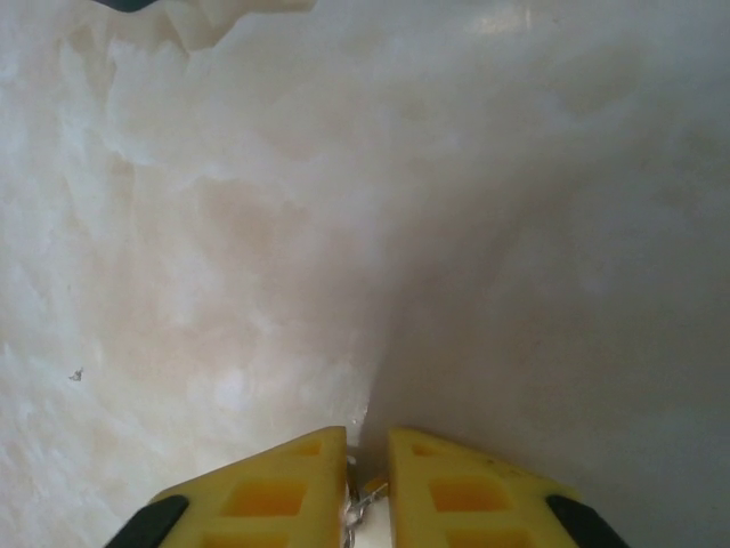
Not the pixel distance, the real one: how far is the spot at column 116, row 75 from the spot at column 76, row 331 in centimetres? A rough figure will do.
8
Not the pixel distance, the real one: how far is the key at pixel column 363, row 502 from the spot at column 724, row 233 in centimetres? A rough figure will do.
8
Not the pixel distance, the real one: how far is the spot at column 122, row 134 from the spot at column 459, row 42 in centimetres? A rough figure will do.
9
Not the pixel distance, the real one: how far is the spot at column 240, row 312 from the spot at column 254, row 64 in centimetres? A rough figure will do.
6
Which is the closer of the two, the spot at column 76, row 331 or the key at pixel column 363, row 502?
key at pixel column 363, row 502
